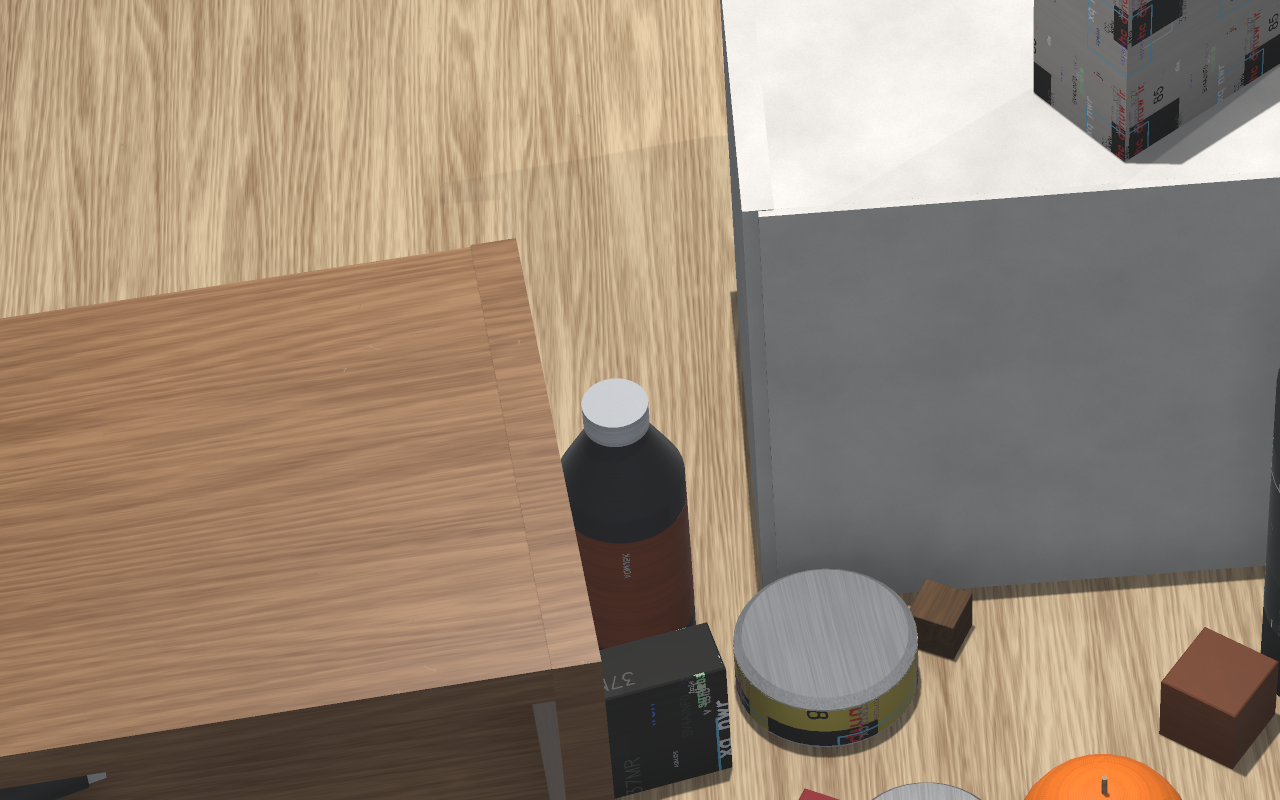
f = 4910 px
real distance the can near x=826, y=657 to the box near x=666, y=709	9 centimetres.
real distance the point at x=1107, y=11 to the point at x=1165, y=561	33 centimetres.
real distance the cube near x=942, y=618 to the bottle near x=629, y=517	16 centimetres.
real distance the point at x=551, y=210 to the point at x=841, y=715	39 centimetres.
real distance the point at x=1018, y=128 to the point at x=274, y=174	52 centimetres.
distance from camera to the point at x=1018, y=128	216 centimetres.
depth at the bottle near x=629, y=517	221 centimetres.
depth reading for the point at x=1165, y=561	231 centimetres.
